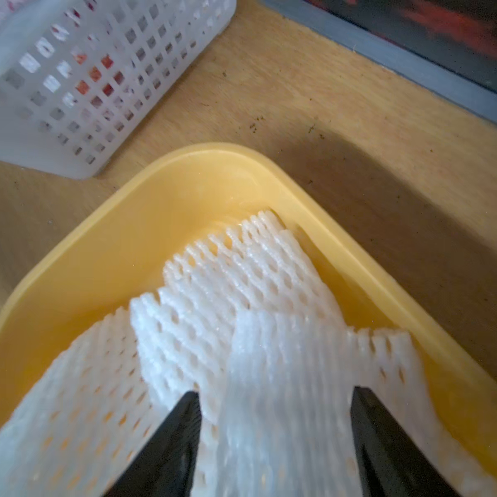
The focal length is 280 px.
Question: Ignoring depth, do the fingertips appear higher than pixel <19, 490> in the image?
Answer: yes

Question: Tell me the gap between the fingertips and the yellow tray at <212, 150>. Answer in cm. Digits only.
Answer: 10.5

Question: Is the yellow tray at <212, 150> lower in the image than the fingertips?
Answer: no

